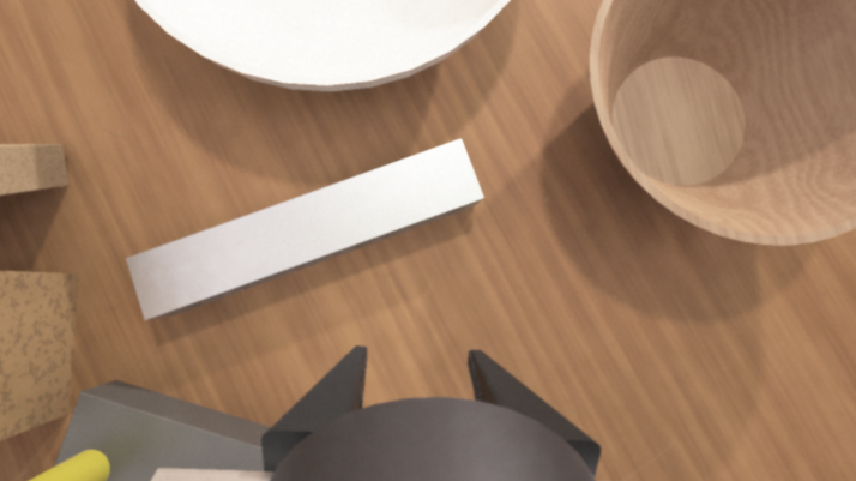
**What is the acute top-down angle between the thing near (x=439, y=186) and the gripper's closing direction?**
22 degrees

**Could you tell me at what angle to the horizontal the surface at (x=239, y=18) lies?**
31 degrees

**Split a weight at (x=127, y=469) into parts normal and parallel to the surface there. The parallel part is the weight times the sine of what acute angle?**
0 degrees

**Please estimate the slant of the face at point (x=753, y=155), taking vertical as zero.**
32 degrees

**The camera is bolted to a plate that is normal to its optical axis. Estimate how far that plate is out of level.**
8 degrees

